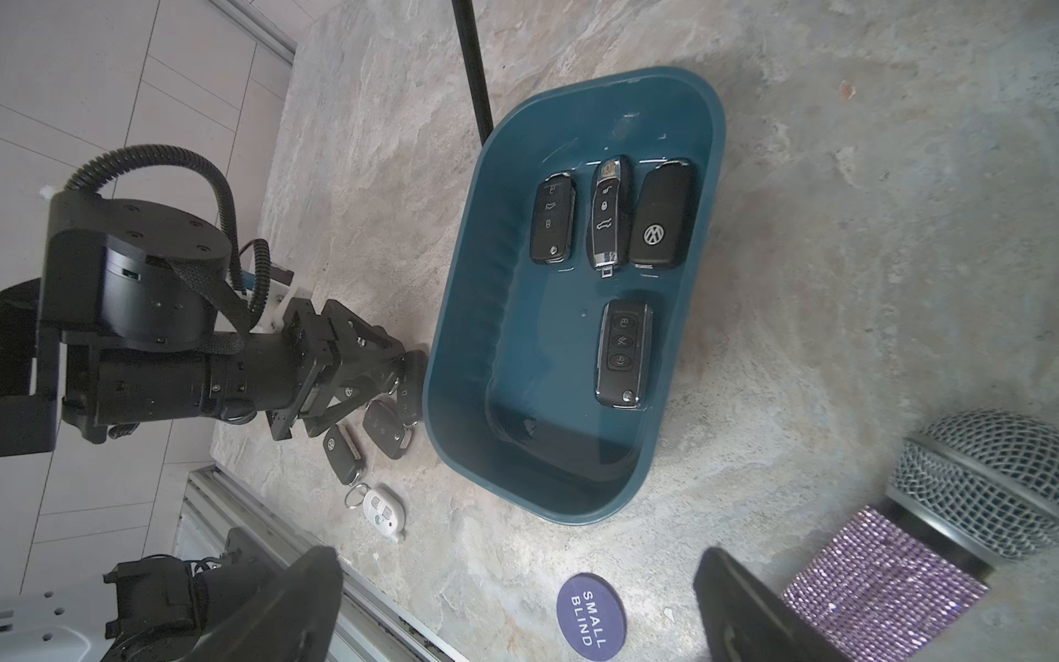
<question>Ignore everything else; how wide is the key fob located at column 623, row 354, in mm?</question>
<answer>32 mm</answer>
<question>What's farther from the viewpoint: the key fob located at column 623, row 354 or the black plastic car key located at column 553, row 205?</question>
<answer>the black plastic car key</answer>
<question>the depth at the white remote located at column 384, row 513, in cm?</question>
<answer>37 cm</answer>
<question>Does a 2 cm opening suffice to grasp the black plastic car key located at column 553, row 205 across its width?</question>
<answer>no</answer>
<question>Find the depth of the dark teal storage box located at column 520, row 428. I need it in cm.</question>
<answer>30 cm</answer>
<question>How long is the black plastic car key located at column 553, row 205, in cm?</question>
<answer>7 cm</answer>
